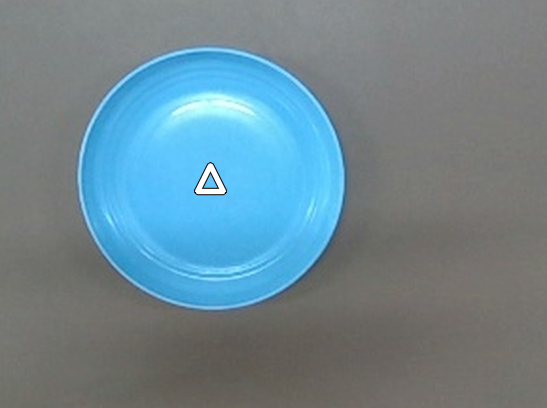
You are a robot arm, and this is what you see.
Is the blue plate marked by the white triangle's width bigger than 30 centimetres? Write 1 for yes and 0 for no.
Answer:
0
